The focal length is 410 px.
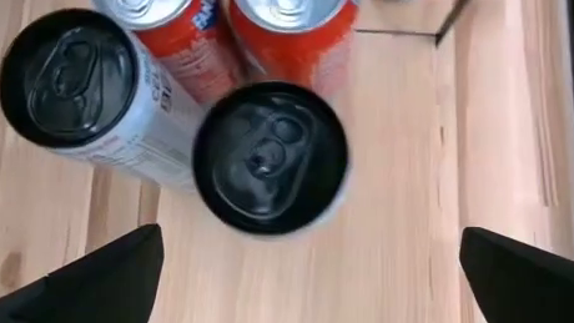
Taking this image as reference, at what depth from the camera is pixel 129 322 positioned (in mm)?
85

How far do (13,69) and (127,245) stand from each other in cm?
10.7

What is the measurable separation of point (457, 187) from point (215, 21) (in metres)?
0.23

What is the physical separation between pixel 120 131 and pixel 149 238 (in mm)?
69

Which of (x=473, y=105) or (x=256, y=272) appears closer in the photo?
(x=256, y=272)

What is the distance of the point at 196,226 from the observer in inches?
11.58

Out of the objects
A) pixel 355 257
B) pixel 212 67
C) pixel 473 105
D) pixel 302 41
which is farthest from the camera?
pixel 473 105

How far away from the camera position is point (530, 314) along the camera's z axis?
0.08 m

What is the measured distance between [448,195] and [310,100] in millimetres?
230

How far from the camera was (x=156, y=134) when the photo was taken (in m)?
0.17

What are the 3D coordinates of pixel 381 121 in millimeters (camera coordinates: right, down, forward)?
(69, -29, 300)

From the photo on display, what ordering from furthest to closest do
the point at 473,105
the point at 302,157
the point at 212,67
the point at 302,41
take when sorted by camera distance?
the point at 473,105
the point at 212,67
the point at 302,41
the point at 302,157

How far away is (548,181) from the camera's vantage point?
0.33m

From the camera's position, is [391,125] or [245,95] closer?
[245,95]

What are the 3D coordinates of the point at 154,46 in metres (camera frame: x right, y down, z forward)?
(-0.065, -0.056, 0.197)

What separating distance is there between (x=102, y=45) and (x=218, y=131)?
0.06 meters

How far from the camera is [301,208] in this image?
0.13 meters

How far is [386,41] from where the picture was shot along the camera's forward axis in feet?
1.02

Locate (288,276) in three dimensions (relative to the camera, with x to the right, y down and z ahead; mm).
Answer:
(1, 81, 284)

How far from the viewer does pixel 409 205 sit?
288 mm

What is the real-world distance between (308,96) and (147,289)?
0.268 feet

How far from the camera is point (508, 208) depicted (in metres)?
0.32

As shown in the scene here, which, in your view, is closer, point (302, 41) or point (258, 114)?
point (258, 114)
